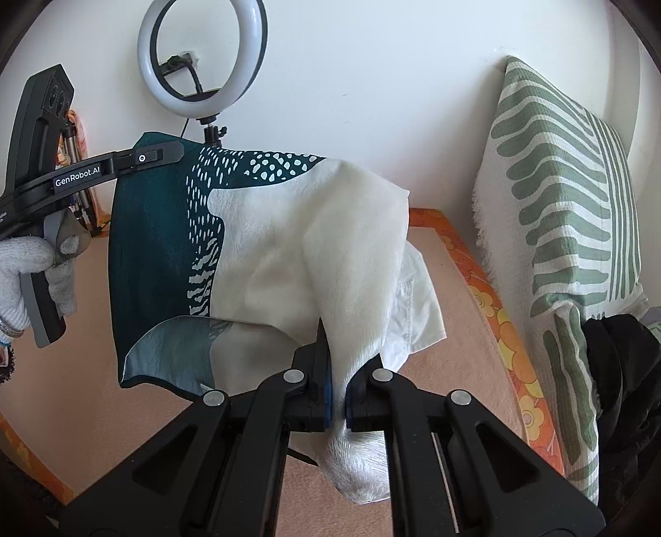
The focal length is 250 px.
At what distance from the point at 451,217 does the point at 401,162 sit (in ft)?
0.660

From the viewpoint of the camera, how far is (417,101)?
1.305 feet

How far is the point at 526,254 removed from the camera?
369 mm

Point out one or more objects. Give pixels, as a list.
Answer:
- cloth [256,248]

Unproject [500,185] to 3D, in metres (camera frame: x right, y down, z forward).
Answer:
(0.325, -0.144, 0.395)

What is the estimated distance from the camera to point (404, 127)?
0.436 metres

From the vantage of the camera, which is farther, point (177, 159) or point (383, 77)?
point (383, 77)

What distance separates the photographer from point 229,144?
435 mm

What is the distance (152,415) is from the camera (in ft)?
0.618

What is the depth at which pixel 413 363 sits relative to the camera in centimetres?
26.8

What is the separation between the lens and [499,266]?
40.6cm

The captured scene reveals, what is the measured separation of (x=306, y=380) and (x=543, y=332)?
429 millimetres

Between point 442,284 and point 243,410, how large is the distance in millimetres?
370

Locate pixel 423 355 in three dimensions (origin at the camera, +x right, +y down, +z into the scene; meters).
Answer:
(0.109, 0.114, 0.277)

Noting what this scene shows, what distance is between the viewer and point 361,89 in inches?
15.10

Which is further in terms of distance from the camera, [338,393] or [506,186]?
[506,186]

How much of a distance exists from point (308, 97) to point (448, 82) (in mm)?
274

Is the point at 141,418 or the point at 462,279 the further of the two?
the point at 462,279
